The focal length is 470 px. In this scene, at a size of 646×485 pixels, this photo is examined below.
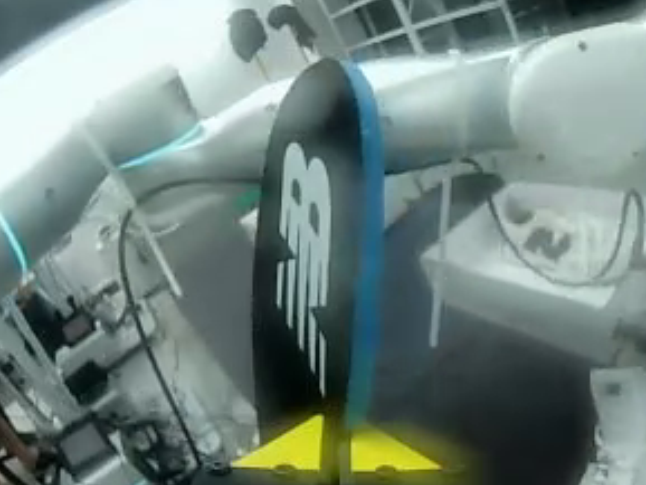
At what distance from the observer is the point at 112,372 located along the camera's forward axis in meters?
3.089

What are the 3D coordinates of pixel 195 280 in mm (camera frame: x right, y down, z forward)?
(-434, 129, 1565)

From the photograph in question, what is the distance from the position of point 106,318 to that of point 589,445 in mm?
3608

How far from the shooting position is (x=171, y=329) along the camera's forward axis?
3194 millimetres

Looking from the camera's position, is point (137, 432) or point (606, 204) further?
point (137, 432)

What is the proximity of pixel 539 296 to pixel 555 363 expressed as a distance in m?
0.103

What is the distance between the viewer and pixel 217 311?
1.274 meters

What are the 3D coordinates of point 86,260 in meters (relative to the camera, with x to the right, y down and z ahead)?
(-2.157, 0.160, 3.913)

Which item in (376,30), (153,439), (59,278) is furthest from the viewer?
(376,30)

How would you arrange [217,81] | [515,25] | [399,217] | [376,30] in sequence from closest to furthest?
1. [399,217]
2. [515,25]
3. [217,81]
4. [376,30]

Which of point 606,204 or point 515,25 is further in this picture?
point 515,25

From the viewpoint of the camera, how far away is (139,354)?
3190mm

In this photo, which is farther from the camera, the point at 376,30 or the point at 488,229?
the point at 376,30

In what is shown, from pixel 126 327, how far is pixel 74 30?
9.004 ft

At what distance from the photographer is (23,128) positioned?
348.8 centimetres

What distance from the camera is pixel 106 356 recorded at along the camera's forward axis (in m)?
3.068

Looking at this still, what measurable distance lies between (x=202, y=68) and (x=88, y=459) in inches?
144.98

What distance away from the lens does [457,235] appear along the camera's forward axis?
2.828 feet

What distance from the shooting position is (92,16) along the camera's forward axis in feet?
12.178

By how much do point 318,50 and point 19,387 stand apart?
4.218 metres

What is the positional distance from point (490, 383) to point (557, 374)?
101mm

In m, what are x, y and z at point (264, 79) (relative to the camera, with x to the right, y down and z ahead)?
(-0.596, -1.643, 4.546)

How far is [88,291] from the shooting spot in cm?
368.0
